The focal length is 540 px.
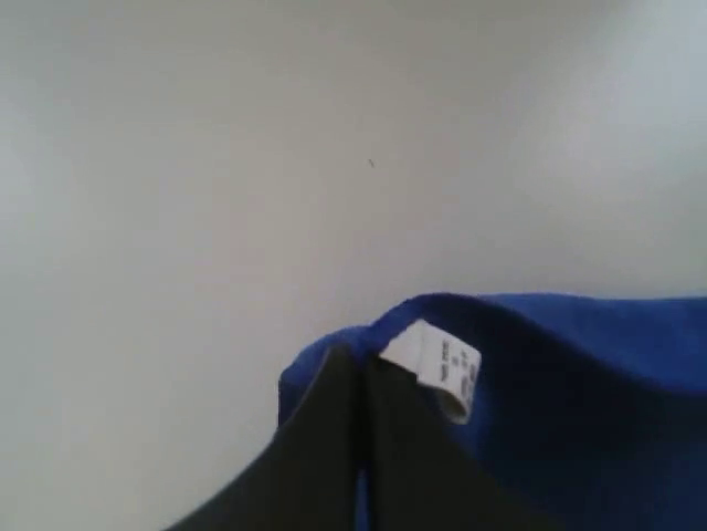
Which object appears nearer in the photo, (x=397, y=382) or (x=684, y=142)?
(x=397, y=382)

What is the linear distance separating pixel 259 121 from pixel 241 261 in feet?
0.296

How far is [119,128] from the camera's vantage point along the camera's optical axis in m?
0.317

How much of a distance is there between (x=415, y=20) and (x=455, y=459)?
35.0 cm

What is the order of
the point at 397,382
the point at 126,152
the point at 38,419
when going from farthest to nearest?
the point at 126,152
the point at 38,419
the point at 397,382

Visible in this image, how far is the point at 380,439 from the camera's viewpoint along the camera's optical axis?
8.0 centimetres

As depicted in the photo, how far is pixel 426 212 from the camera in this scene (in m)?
0.317

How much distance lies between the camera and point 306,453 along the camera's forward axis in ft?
0.249

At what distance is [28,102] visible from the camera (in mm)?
318

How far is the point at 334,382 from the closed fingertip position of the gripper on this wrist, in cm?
2.4

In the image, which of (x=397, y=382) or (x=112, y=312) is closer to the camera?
(x=397, y=382)

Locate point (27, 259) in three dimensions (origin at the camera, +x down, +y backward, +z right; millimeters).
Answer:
(9, -284, -168)

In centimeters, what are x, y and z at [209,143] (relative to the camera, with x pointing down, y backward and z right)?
(-5.7, -32.0, -8.3)

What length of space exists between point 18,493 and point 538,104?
354 mm

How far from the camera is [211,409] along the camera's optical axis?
265 millimetres

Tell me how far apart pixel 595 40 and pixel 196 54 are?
272 mm

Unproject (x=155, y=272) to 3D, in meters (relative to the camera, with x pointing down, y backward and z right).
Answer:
(0.017, -0.288, -0.104)

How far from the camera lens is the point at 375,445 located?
0.266ft

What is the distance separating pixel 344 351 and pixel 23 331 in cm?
22.6

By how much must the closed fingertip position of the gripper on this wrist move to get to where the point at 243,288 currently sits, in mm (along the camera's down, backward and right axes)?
(-7, -170, -59)

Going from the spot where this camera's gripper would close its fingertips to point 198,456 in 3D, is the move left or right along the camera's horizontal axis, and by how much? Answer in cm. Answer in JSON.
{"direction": "left", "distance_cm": 7.3}

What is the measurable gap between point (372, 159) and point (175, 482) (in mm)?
199

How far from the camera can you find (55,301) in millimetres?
277

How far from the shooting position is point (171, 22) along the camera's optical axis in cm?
35.0

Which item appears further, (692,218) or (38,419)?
(692,218)

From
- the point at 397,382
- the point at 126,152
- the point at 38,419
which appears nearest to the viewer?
the point at 397,382

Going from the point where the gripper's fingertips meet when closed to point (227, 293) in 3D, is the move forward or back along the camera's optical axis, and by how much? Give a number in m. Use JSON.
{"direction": "forward", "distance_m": 0.168}
